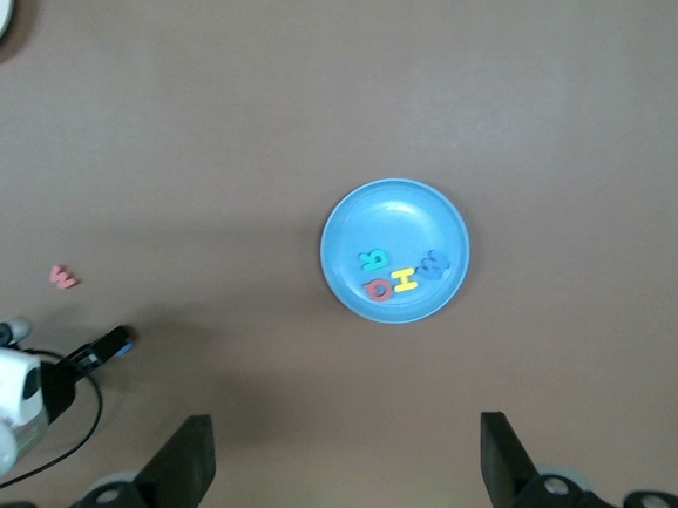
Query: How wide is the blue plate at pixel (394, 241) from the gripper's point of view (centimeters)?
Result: approx. 19.8 centimeters
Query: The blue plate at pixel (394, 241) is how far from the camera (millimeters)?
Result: approx. 622 millimeters
